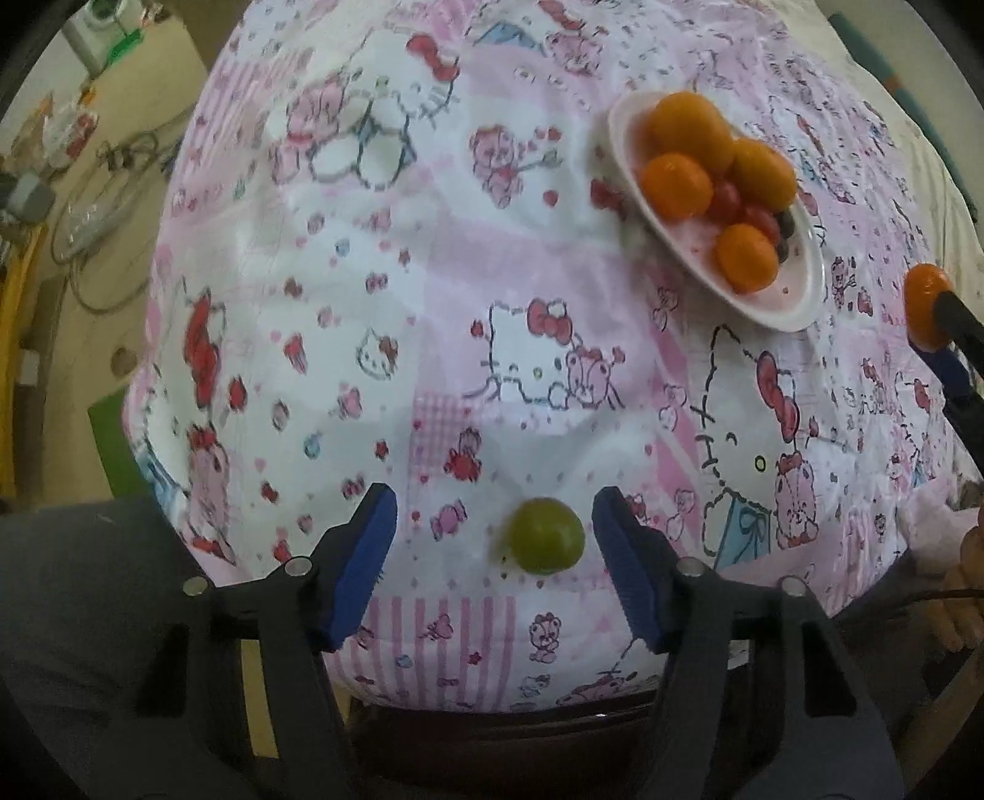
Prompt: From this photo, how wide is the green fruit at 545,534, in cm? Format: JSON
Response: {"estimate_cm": 3.0}

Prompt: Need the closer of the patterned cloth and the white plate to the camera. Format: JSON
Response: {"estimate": "patterned cloth"}

